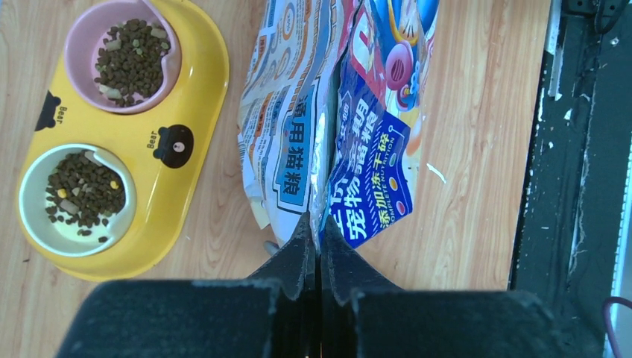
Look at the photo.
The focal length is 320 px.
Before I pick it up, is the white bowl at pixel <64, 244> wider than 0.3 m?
No
